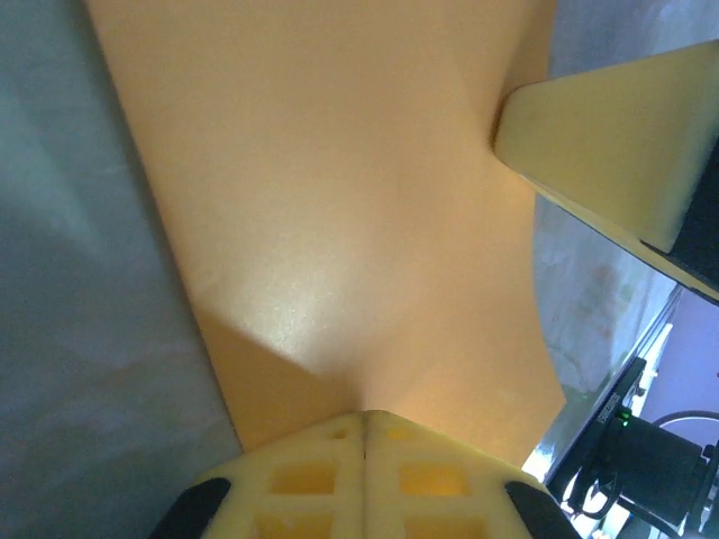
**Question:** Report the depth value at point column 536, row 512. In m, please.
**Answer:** 0.056 meters

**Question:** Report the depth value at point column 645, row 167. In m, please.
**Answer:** 0.076 meters

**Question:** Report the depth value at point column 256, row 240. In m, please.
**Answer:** 0.061 meters

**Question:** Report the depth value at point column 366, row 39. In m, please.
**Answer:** 0.063 meters

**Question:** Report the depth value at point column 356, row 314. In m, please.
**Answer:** 0.082 meters

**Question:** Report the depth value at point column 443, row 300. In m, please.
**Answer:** 0.105 meters

